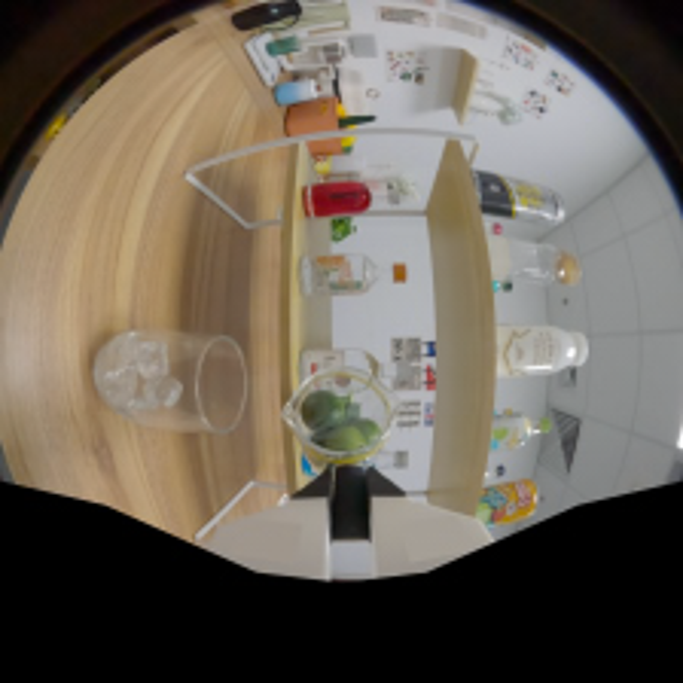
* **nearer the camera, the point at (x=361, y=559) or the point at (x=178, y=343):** The point at (x=178, y=343)
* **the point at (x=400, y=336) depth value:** 2.01 metres
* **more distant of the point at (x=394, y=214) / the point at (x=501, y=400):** The point at (x=501, y=400)
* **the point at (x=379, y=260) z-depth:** 2.03 metres
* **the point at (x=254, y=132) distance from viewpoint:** 0.40 metres
